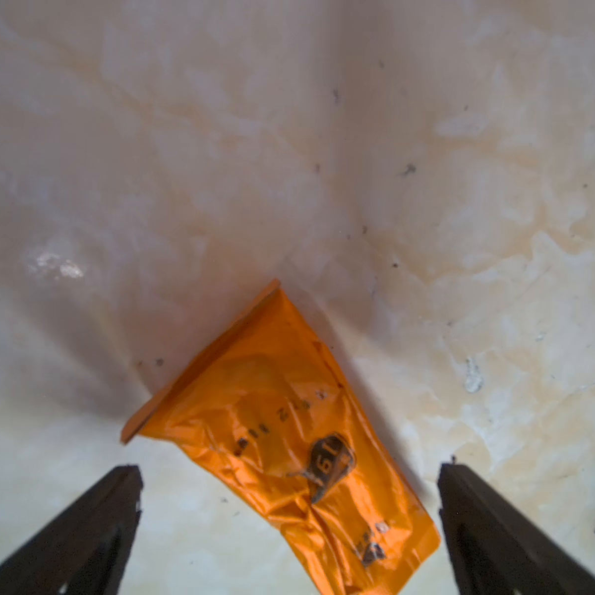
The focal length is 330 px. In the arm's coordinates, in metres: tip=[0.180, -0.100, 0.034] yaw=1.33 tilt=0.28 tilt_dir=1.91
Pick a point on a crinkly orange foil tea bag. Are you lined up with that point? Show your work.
Crinkly orange foil tea bag: pixel (285, 452)
Where the gripper would land: (279, 455)
Error right in the picture ≈ 0.002 m
Error up in the picture ≈ 0.000 m
Picture right, in the arm's axes = (cos(yaw), sin(yaw)) = (cos(1.33), sin(1.33)) = (0.238, 0.971)
Picture up, in the arm's axes = (-sin(yaw), cos(yaw)) = (-0.971, 0.238)
Move = error right * picture right + error up * picture up = 0.002 * (0.238, 0.971) + 0.000 * (-0.971, 0.238) = (0.000, 0.002) m
Target = tip + move = (0.180, -0.100) + (0.000, 0.002) = (0.180, -0.098) m
Distance to move = sqrt(0.000^2 + 0.002^2) = 0.002 m
Lined up (within 0.02 m)? 0.002 < 0.02, so yes
